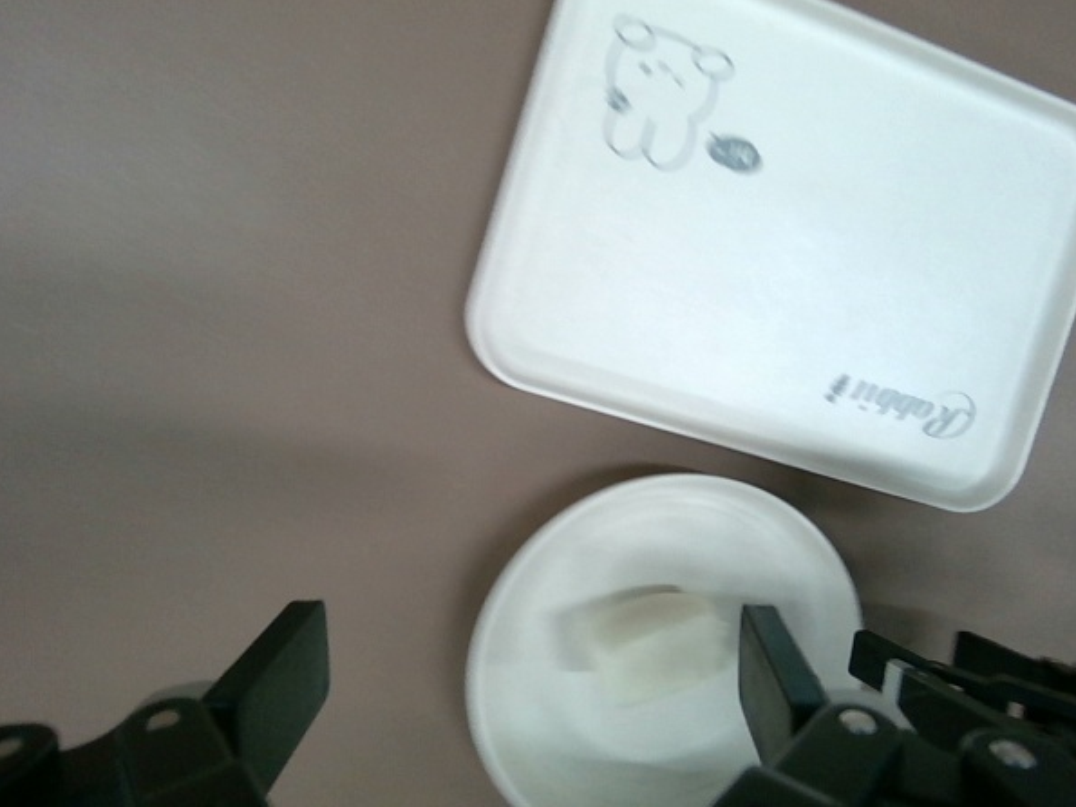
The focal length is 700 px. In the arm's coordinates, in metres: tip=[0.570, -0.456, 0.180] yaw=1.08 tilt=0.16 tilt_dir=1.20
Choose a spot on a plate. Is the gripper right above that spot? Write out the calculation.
Plate: at (557, 744)
Spot straight below the gripper: (498, 484)
Offset right in the picture ≈ 0.027 m
Offset up in the picture ≈ -0.138 m
Picture right, in the arm's axes = (cos(yaw), sin(yaw)) = (cos(1.08), sin(1.08)) = (0.471, 0.882)
Picture up, in the arm's axes = (-sin(yaw), cos(yaw)) = (-0.882, 0.471)
Move = offset right × picture right + offset up × picture up = 0.027 × (0.471, 0.882) + (-0.138) × (-0.882, 0.471) = (0.134, -0.041) m
New position = tip + move = (0.570, -0.456) + (0.134, -0.041) = (0.704, -0.497) m
Distance to move = √(0.134² + (-0.041)²) = 0.140 m
Lined up (within 0.02 m)? 0.140 ≥ 0.02, so no
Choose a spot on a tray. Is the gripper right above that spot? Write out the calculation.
Tray: at (791, 236)
Spot straight below the gripper: (498, 484)
Offset right in the picture ≈ 0.150 m
Offset up in the picture ≈ 0.119 m
Picture right, in the arm's axes = (cos(yaw), sin(yaw)) = (cos(1.08), sin(1.08)) = (0.471, 0.882)
Picture up, in the arm's axes = (-sin(yaw), cos(yaw)) = (-0.882, 0.471)
Move = offset right × picture right + offset up × picture up = 0.150 × (0.471, 0.882) + 0.119 × (-0.882, 0.471) = (-0.034, 0.188) m
New position = tip + move = (0.570, -0.456) + (-0.034, 0.188) = (0.536, -0.268) m
Distance to move = √((-0.034)² + 0.188²) = 0.191 m
Lined up (within 0.02 m)? 0.191 ≥ 0.02, so no
